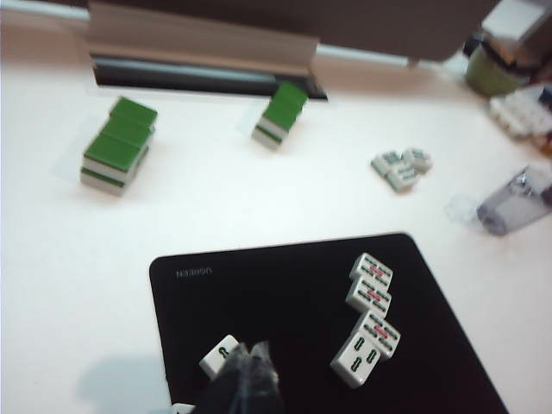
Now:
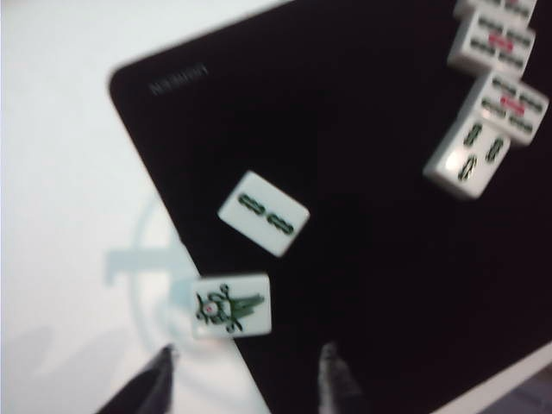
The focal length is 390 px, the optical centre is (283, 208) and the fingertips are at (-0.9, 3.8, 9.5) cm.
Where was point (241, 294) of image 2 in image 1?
out of view
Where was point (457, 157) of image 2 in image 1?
[350, 355]
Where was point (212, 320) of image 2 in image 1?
out of view
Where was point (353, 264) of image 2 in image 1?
out of view
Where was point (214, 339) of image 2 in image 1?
out of view
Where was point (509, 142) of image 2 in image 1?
[379, 353]
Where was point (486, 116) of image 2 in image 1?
[366, 334]
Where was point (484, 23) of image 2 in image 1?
[364, 284]
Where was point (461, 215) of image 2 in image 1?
[351, 397]
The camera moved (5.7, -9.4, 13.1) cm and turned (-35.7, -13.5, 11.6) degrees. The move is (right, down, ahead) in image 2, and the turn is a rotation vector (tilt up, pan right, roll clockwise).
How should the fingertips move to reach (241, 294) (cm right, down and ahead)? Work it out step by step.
In image 1: out of view, so can't triangulate
Estimated depth ≈ 21.7 cm
Right of the camera = (x − centre x) × depth ÷ focal length = (241 − 283) × 21.7 ÷ 390 = -2.3 cm
Down from the camera = (y − centre y) × depth ÷ focal length = (294 − 208) × 21.7 ÷ 390 = 4.8 cm
Offset = (right, down, depth) − fingertips = (-2.3, 4.8, 21.7) − (-0.9, 3.8, 9.5) = (-1.4, 1.0, 12.2) cm
Would closing now pinch that exact spot? no
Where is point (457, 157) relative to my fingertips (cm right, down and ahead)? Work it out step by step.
In image 1: (350, 355)
Lens distortion: small
Corrected for the turn = (350, 355) rotated by (35.7, 13.5, -11.6) degrees = (455, 77)
Shift in y = 77 − 157 = -80 px
Pixels from centre = 77 − 208 = -131 px
Depth = (focal length × move down − pixels from centre × move ahead) ÷ shift = (390 × (-9.4) − (-131) × 13.1) ÷ (-80) = (-3666 − (-1716.1)) ÷ (-80) = -1949.9 ÷ (-80) = 24.4 cm
Right of the camera = (x − centre x) × depth ÷ focal length = (457 − 283) × 24.4 ÷ 390 = 10.9 cm
Down from the camera = (y − centre y) × depth ÷ focal length = (157 − 208) × 24.4 ÷ 390 = -3.2 cm
Offset = (right, down, depth) − fingertips = (10.9, -3.2, 24.4) − (-0.9, 3.8, 9.5) = (11.8, -7.0, 14.9) cm
Would closing now pinch that exact spot? no
